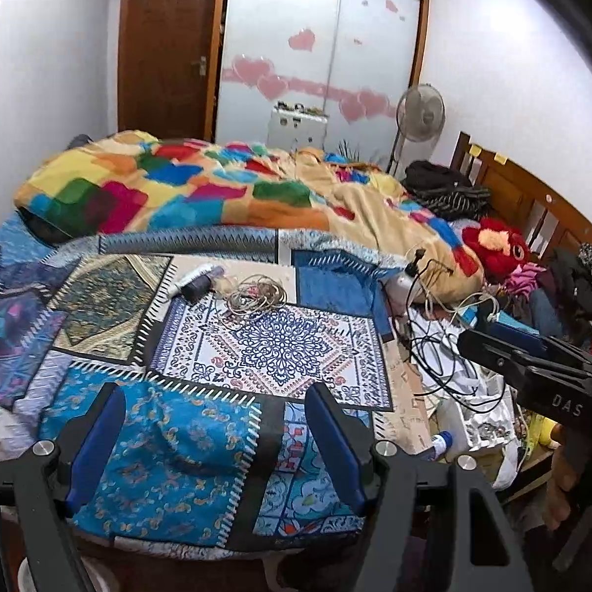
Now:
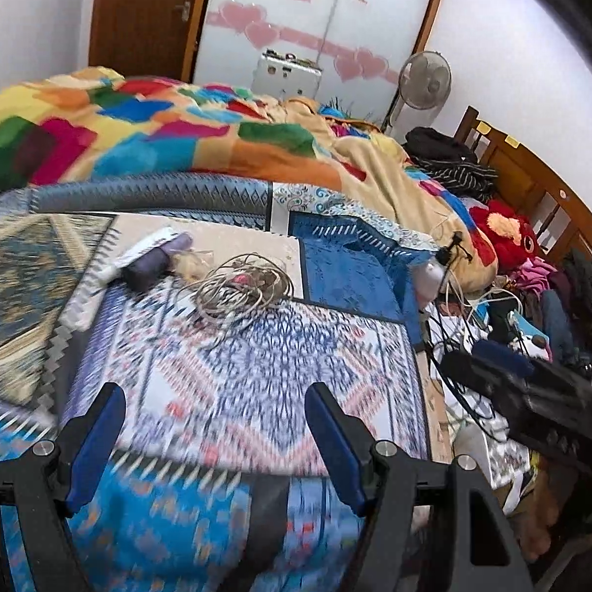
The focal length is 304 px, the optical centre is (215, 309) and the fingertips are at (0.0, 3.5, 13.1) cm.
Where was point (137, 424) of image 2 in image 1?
[194, 368]
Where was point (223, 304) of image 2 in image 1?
[244, 306]
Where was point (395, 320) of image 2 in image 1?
[364, 316]
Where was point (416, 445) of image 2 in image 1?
[378, 392]
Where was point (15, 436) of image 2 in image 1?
[116, 379]
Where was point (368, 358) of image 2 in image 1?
[341, 338]
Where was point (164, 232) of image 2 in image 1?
[206, 266]
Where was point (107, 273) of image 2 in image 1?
[171, 290]
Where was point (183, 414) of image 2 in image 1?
[221, 364]
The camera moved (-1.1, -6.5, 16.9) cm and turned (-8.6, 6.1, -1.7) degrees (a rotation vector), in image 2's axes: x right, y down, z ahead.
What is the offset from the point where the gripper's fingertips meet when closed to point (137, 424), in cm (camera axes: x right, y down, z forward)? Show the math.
In image 1: (194, 368)
Lens distortion: too large to triangulate
Estimated depth ≈ 19.8 cm
Right of the camera ≈ -5.5 cm
Down from the camera ≈ 8.1 cm
From the fingertips = (right, down, depth) - fingertips = (-5.5, 8.1, 19.8) - (0.0, 3.5, 13.1) = (-5.5, 4.6, 6.7) cm
Would closing now pinch that exact spot? no
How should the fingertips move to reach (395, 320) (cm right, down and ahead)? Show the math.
In image 1: (364, 316)
Lens distortion: too large to triangulate
Estimated depth ≈ 30.2 cm
Right of the camera ≈ 20.6 cm
Down from the camera ≈ 1.2 cm
From the fingertips = (right, down, depth) - fingertips = (20.6, 1.2, 30.2) - (0.0, 3.5, 13.1) = (20.6, -2.3, 17.1) cm
Would closing now pinch that exact spot? no
